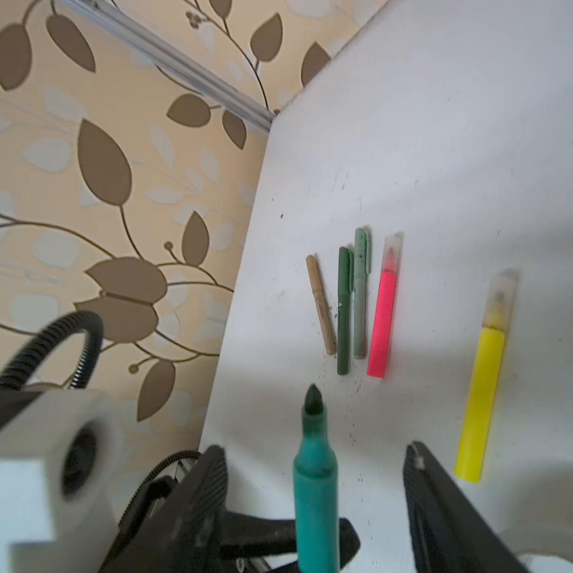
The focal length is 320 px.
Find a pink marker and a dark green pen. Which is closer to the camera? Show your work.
Pink marker: pixel (395, 239), depth ~ 32.7 cm
Dark green pen: pixel (344, 249), depth ~ 37.7 cm
Compare the depths: 32.7 < 37.7
Closer to the camera: pink marker
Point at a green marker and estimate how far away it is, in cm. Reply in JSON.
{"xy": [318, 522], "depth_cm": 9.0}
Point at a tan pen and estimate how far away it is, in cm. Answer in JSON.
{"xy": [312, 261], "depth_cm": 43.1}
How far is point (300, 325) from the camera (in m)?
0.428
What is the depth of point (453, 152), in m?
0.299
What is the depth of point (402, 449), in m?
0.259
